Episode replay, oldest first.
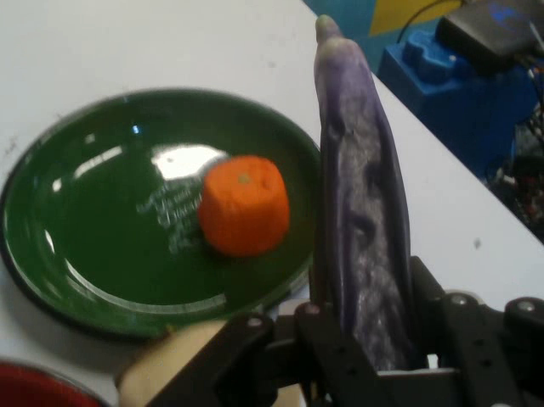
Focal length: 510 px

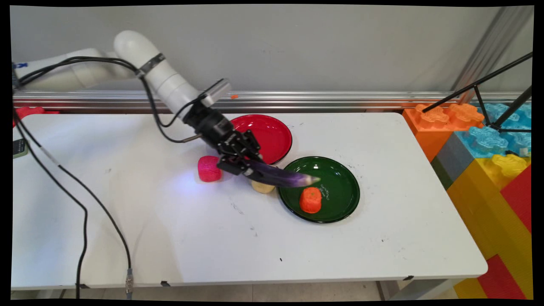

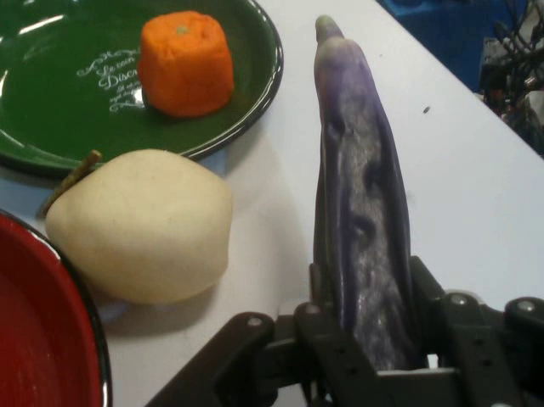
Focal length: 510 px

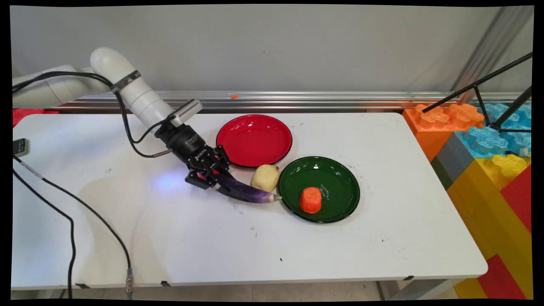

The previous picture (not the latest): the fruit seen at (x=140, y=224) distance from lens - 22.8 centimeters.
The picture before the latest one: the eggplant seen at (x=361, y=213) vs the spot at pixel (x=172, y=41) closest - The eggplant seen at (x=361, y=213).
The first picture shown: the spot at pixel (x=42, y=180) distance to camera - 36.6 centimeters.
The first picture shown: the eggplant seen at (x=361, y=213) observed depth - 17.4 centimeters.
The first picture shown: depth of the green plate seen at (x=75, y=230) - 35.9 centimeters.
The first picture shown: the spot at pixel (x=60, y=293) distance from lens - 30.9 centimeters.
